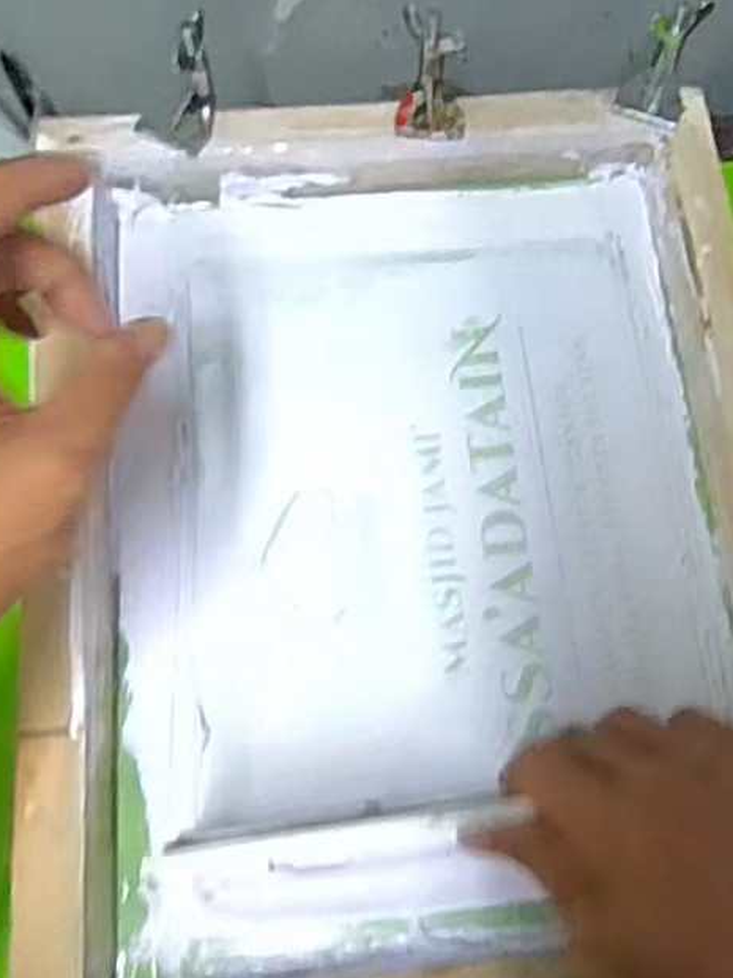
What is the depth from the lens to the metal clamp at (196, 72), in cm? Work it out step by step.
Edge pixels: (201, 9), (190, 154)
Real size across the line of sight ≈ 7.5 cm
Size in pixels = √((201 - 190)² + (154 - 9)²) = 145 px
Focal length ≈ 940 px
Depth = focal length · real size / size in pixels = 940 · 7.5 / 145 = 48.6 cm
